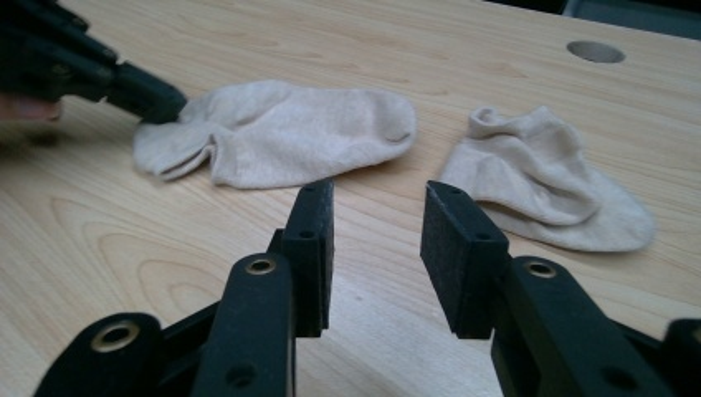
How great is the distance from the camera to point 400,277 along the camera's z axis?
161 millimetres

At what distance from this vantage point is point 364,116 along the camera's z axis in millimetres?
221

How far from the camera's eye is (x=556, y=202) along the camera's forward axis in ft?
0.581

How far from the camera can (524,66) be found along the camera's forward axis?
310 mm

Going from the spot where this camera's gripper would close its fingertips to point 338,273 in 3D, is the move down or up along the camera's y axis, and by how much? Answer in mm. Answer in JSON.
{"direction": "down", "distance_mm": 27}

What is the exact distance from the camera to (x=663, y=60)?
1.069 feet

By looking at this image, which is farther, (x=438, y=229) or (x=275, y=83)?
(x=275, y=83)

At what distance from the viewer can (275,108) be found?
230 millimetres

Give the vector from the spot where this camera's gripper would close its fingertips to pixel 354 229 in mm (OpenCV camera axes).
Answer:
(-6, 9, 67)

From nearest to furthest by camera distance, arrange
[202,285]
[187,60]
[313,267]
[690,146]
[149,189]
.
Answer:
[313,267] → [202,285] → [149,189] → [690,146] → [187,60]

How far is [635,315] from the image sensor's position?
14.9 cm

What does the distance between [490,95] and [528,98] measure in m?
0.028

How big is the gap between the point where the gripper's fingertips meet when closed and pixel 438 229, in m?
0.026

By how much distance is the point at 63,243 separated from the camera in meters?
0.172

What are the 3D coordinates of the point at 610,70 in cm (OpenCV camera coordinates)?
(22.7, -11.1, 31.0)

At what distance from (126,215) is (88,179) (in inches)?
1.72

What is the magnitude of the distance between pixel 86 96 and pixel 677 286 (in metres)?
0.308

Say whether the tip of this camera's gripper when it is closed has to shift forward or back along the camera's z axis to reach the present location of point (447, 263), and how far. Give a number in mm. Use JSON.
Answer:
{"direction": "back", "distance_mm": 28}

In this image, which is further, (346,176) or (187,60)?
(187,60)

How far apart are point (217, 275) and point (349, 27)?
0.988 feet

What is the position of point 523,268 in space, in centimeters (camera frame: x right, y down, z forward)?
(3.3, 1.4, 6.8)

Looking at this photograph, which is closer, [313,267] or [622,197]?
[313,267]

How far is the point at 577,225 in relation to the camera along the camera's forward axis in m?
0.172

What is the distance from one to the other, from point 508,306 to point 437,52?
0.305 meters

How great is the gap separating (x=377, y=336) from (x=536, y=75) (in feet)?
0.877

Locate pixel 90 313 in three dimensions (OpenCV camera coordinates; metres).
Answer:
(-0.107, 0.048, 0.147)

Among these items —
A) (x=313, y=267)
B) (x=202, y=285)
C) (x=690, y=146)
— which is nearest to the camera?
(x=313, y=267)
